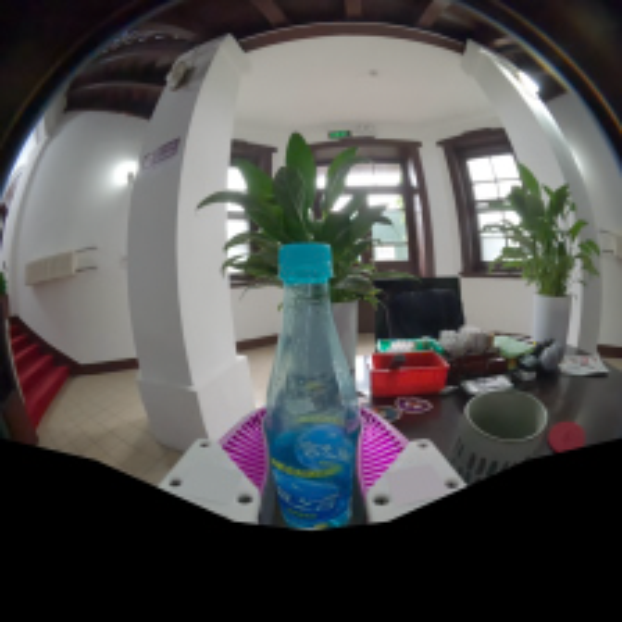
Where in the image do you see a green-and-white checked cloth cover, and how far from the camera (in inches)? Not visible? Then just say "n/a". n/a
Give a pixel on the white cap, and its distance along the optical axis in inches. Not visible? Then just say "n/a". n/a
Find a blue cap. Give the pixel, then the depth in inches. Not visible? Then just say "n/a". 306,265, 3.9 inches
